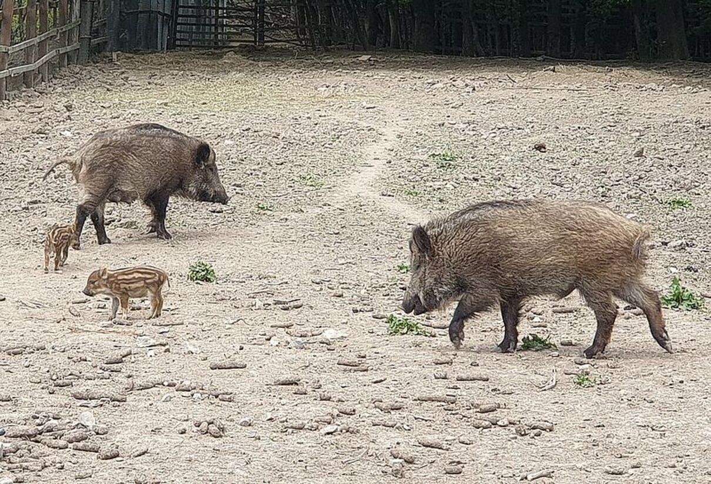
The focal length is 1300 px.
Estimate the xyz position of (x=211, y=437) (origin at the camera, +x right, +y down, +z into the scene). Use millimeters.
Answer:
(-616, 836, 5535)

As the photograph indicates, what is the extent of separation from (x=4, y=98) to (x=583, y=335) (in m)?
12.1

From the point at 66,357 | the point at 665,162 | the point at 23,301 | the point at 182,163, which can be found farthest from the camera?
the point at 665,162

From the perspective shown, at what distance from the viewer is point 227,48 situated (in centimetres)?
2889

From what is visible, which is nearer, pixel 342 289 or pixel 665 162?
pixel 342 289

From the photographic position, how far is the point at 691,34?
2641cm

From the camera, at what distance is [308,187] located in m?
12.7

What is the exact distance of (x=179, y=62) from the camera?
81.2 ft

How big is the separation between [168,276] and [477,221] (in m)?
2.57

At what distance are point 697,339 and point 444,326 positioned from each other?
150 cm

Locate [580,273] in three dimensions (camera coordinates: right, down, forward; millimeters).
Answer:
(1211, 169, 6973)

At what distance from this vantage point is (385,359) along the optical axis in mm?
6969

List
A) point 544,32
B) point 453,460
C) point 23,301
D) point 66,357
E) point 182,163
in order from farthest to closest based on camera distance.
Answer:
point 544,32, point 182,163, point 23,301, point 66,357, point 453,460

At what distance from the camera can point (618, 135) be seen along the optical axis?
15508 millimetres

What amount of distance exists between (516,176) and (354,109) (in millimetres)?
4875

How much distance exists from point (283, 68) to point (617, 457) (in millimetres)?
18730

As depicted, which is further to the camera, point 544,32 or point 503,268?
point 544,32

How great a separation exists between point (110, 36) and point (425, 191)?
1547 centimetres

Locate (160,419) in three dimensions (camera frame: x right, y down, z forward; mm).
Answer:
(-868, 787, 5762)

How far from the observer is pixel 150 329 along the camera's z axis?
7.54 metres

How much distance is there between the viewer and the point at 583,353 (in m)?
7.11

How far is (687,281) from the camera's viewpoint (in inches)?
363

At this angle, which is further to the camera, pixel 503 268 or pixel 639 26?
pixel 639 26
